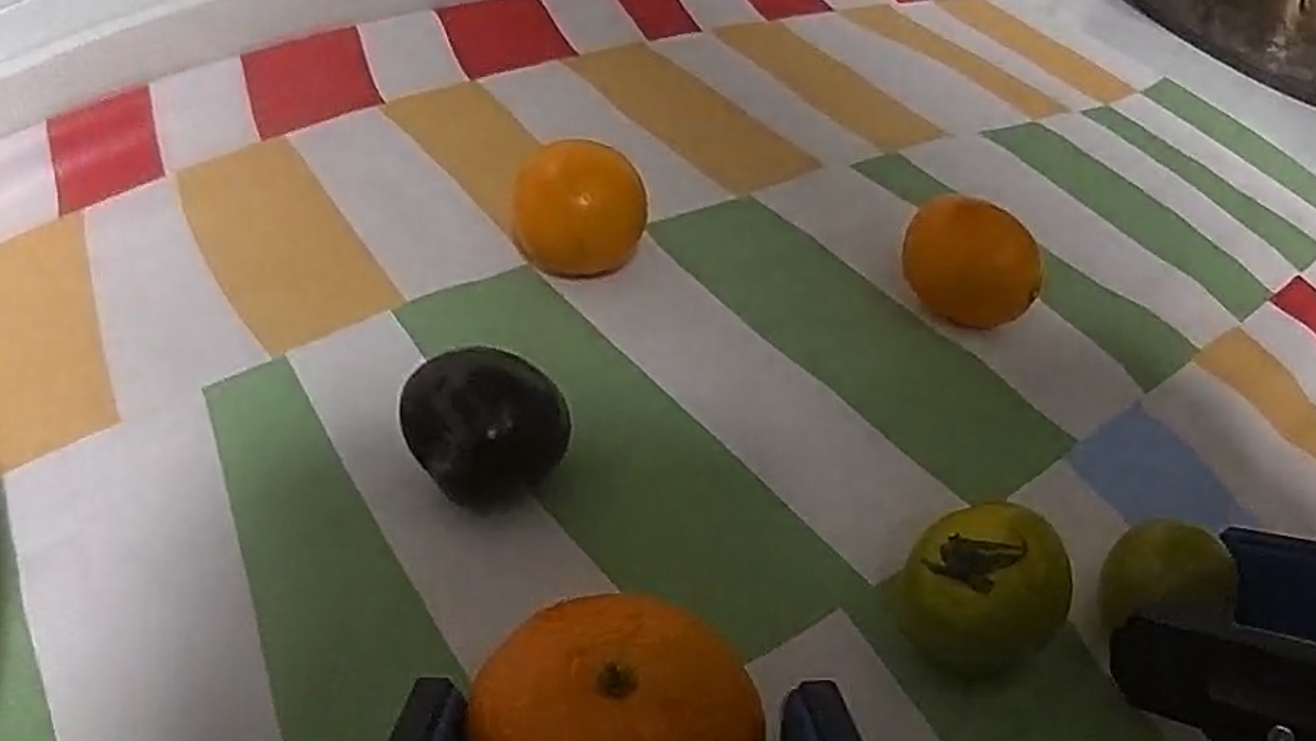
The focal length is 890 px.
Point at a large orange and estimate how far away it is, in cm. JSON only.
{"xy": [613, 724], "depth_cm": 10.1}
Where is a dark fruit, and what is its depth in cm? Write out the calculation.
Pixel: (485, 417)
Opposite edges: (433, 357), (536, 484)
Apparent size = sqrt((536 - 433)^2 + (484 - 357)^2) = 164 px
True size: about 2.9 cm
Distance = focal length * true size / apparent size = 890 * 2.9 / 164 = 15.7 cm
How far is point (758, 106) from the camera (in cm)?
27.8
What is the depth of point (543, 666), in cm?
10.7
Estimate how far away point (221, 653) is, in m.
0.139
